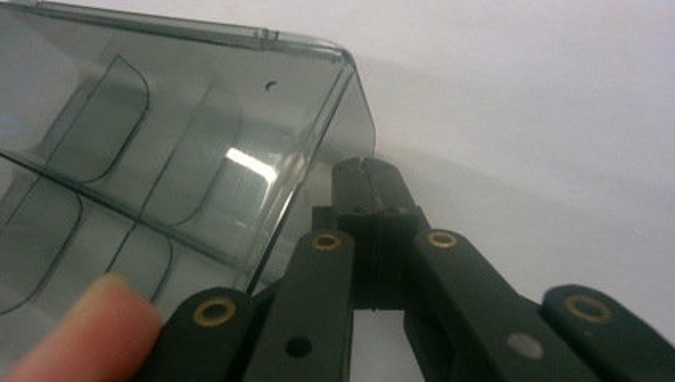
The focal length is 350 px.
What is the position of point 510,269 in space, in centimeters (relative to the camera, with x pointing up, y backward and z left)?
(-2.4, -10.6, -5.3)

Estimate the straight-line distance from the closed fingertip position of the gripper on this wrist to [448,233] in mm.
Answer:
40

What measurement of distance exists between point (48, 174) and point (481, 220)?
0.212 metres

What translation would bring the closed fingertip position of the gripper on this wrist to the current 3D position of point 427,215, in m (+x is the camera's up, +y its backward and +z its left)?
(-0.002, -0.007, -0.022)

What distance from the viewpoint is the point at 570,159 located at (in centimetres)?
11.3

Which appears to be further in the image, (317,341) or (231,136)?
(231,136)

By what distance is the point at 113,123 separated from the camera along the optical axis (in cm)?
18.3

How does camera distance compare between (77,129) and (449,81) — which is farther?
(77,129)

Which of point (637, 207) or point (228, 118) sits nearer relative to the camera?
point (637, 207)

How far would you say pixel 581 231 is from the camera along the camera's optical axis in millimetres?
105

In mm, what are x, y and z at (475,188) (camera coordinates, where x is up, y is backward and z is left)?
(1, -118, -47)

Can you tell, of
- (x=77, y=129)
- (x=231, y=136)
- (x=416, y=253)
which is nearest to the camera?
(x=416, y=253)

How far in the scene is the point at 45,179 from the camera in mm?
181

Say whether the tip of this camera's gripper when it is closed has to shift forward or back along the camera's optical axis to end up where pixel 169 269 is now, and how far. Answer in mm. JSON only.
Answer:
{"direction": "forward", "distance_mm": 30}

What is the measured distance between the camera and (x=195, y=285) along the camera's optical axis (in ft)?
0.444

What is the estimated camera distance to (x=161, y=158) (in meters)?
0.167

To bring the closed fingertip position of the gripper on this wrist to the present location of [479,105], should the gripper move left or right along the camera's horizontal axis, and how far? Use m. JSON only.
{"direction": "right", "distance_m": 0.044}

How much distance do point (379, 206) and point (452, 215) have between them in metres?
0.045

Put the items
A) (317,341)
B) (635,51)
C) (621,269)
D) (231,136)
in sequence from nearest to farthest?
(317,341)
(621,269)
(635,51)
(231,136)

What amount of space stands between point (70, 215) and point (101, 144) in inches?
1.54

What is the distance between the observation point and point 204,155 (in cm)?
16.0

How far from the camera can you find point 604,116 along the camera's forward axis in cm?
11.5

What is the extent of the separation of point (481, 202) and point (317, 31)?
0.110 meters

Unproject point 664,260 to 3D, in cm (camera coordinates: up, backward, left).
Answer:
(-2.0, -9.7, -9.2)

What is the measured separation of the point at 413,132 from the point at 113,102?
0.163 m

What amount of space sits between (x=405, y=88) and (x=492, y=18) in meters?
0.046

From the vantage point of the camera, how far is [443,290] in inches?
2.37
